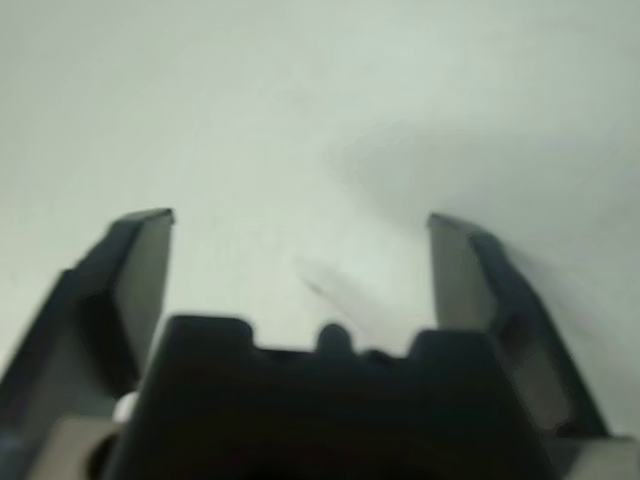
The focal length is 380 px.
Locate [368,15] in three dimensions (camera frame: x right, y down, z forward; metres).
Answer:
(0.016, -0.075, 0.129)

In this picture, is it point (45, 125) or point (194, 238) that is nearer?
point (194, 238)

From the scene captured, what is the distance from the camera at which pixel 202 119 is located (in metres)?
0.187

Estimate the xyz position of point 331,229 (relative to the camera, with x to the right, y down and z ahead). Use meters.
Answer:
(0.005, -0.004, 0.152)

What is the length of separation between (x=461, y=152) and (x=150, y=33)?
176 mm

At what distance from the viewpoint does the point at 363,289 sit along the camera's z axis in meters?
0.147

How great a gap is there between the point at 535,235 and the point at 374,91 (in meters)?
0.069

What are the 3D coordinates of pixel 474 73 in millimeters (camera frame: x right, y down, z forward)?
(45, -49, 113)

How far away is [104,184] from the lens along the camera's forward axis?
0.253 meters

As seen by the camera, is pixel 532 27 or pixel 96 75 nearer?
pixel 532 27

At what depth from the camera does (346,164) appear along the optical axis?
0.143 meters

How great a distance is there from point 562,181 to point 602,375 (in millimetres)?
55

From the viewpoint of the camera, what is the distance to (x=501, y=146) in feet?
0.370

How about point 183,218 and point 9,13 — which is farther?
point 9,13

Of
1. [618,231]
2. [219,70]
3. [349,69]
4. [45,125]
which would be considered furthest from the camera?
[45,125]

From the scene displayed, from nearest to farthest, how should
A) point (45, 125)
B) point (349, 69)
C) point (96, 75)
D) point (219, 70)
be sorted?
point (349, 69)
point (219, 70)
point (96, 75)
point (45, 125)

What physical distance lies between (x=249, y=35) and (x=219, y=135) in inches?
1.81

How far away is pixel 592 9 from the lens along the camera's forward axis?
0.320ft

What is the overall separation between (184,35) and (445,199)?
0.490ft

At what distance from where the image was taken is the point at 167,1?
7.37 inches

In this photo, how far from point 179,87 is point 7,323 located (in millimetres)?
428

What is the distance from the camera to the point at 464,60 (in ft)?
0.376

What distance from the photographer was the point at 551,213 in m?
0.109
